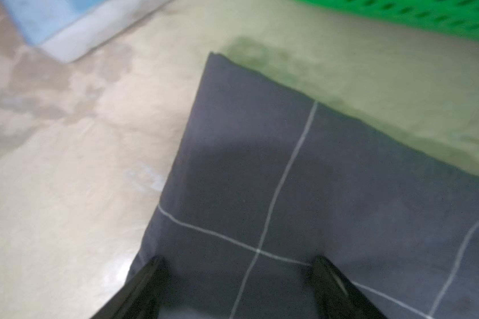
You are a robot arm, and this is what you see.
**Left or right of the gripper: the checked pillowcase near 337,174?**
right

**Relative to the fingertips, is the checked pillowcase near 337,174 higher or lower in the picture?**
higher

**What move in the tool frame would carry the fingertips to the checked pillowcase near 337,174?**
right by 4.9cm, up by 3.9cm, forward by 2.1cm

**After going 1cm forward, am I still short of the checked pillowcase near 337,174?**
yes

